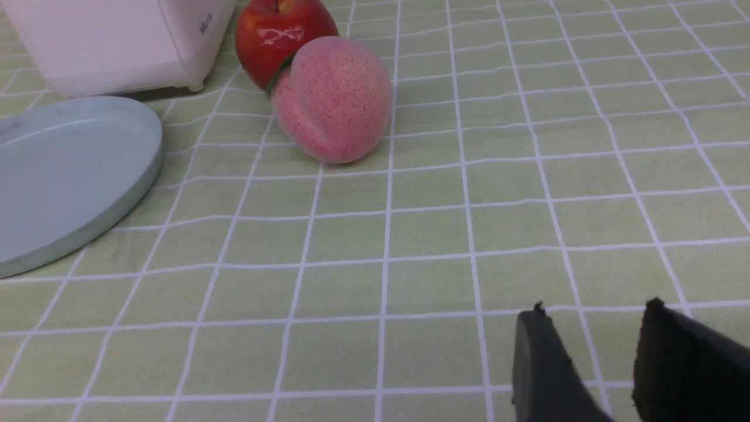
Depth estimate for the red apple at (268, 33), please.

390 mm

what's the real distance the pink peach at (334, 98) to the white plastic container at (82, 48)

228 mm

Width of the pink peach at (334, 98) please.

73 mm

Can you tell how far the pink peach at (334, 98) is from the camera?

327 mm

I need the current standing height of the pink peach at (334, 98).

75 mm

